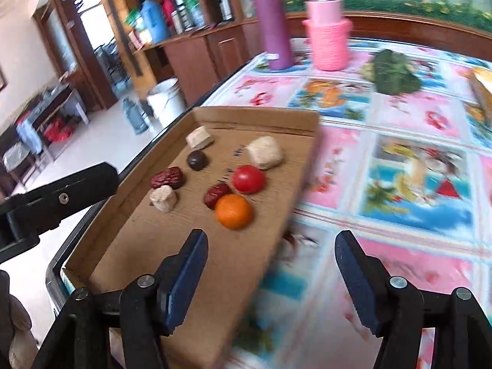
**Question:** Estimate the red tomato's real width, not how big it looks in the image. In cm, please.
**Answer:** 3.4 cm

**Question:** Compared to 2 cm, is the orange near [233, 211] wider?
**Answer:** yes

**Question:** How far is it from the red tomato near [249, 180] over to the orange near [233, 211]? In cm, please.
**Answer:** 4.1 cm

